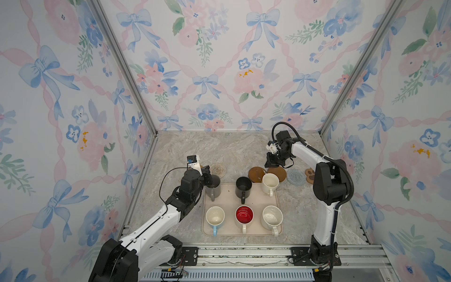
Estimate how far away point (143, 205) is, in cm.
90.1
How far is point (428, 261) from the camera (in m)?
0.594
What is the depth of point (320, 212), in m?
0.620
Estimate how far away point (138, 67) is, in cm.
91.6
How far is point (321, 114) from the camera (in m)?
1.150
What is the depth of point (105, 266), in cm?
41.1
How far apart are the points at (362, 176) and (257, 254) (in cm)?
66.5
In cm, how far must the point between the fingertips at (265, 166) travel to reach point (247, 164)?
12.3
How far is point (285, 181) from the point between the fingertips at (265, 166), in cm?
14.3
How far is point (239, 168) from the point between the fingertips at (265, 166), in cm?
15.5
